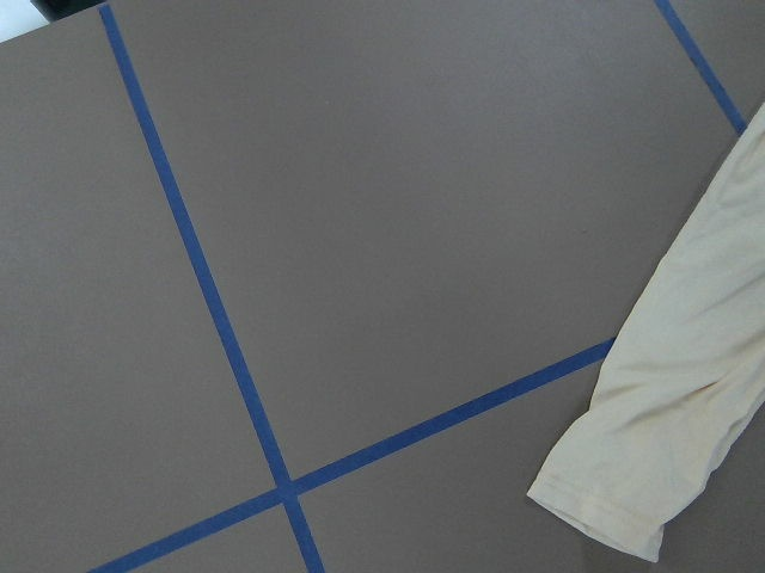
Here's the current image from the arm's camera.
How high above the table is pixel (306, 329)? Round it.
0.00m
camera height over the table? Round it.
0.37m
